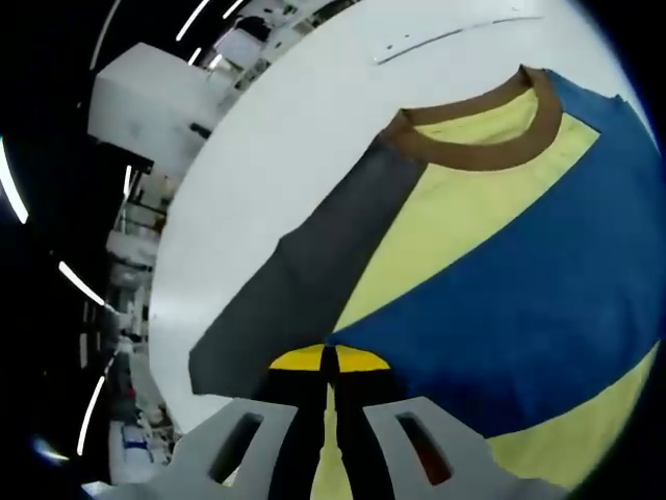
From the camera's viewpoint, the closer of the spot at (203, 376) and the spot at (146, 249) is the spot at (203, 376).
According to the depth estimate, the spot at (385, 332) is 0.114 metres from the camera.
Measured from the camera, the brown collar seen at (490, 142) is 0.095 metres away.
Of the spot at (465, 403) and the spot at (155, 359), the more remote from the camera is the spot at (155, 359).
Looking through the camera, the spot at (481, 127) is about 0.101 metres away.
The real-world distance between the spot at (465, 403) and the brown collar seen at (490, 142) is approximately 0.146 metres.
